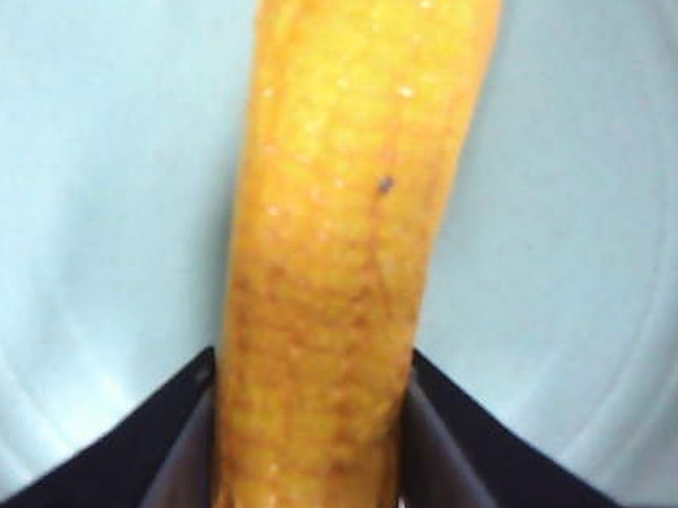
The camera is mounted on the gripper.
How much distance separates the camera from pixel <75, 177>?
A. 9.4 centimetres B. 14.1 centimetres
B.

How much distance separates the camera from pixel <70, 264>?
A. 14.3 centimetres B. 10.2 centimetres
A.

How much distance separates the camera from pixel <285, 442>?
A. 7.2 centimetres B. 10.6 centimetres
B.

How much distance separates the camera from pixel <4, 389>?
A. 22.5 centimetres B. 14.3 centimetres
B.

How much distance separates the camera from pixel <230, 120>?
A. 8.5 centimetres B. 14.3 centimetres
B.

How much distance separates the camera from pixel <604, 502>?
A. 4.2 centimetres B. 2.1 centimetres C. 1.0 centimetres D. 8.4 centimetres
D.

